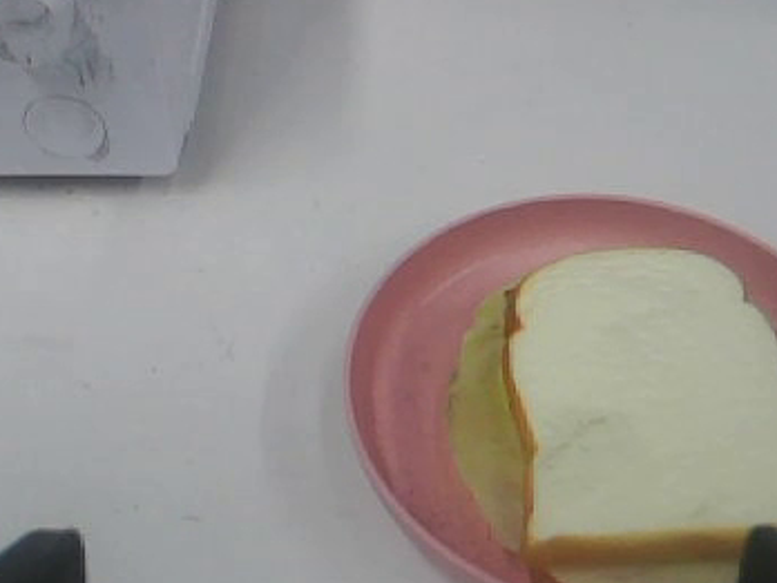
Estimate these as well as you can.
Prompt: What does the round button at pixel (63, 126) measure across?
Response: 0.036 m.

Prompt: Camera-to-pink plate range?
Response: 0.462 m.

